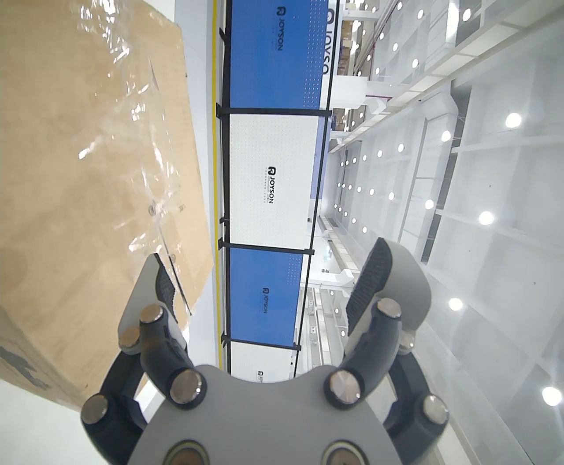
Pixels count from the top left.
distance from camera to the box at (79,167)? (in m) Just the number. 0.13
distance from camera to the spot at (84,439)? (in m) Just the number. 0.32
distance from camera to the spot at (264,172)? (in m) Just the number. 2.40
distance from camera to the spot at (220,151)? (in m) Just the number. 2.42
distance from camera to the spot at (238,292)? (in m) Just the number. 2.89
